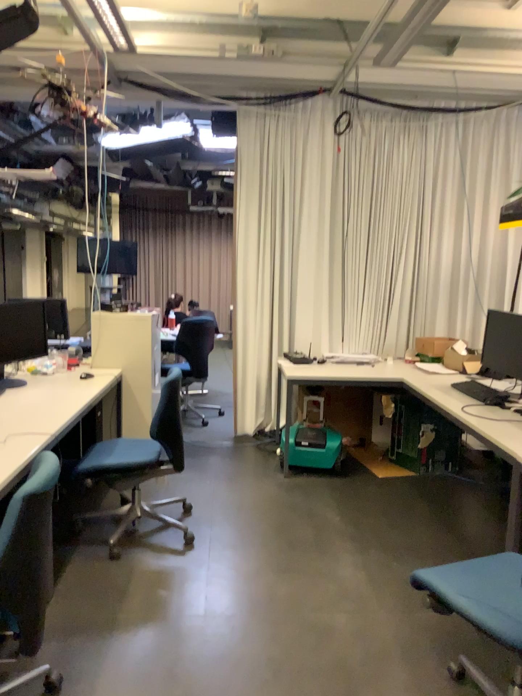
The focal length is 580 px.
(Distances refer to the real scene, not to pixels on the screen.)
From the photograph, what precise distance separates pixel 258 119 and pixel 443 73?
1.42m

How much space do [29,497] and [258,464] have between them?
2812 mm

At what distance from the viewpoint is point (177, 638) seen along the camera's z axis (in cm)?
226

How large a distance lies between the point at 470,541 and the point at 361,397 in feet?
6.30

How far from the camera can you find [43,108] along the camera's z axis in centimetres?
290

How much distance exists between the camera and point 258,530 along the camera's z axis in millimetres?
3227

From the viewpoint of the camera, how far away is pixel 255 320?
4836 millimetres

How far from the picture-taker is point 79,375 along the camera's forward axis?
12.2 feet

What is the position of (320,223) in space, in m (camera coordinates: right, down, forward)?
(0.49, -1.02, 4.77)

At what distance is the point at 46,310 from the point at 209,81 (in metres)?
2.11

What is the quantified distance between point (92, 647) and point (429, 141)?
14.1ft

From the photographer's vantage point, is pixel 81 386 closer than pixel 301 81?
Yes

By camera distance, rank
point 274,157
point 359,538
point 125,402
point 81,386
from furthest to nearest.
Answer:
point 274,157 → point 125,402 → point 81,386 → point 359,538

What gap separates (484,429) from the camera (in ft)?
9.24

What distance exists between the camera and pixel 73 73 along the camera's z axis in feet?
12.4

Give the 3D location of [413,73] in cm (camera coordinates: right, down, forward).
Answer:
(106, -191, 403)

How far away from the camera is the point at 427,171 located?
15.6 feet

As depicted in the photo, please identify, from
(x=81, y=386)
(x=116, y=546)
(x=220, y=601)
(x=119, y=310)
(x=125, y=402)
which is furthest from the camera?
(x=119, y=310)

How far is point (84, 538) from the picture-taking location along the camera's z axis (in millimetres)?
3006

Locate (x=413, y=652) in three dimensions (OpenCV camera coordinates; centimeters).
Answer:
(58, 118, 221)

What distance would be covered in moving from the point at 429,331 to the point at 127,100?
3.11m

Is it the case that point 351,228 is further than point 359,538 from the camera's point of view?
Yes

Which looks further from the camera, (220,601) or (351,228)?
(351,228)
